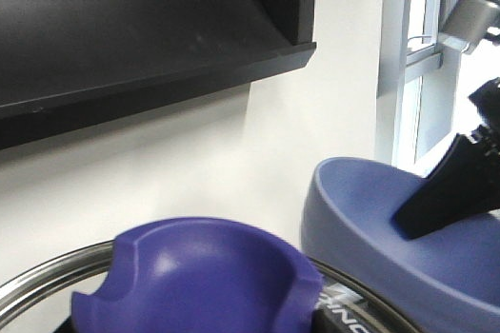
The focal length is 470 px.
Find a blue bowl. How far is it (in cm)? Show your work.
Location: (197, 318)
Endpoints: (73, 302), (310, 321)
Span in the image = sqrt((310 - 73)^2 + (321 - 302)^2) = 238 px
Actual span ≈ 5.3 cm
Distance = focal length * actual span / span in the image = 470 * 5.3 / 238 = 10.5 cm
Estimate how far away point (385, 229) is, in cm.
35.7
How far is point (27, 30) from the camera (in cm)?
25.7
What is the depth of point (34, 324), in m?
0.090
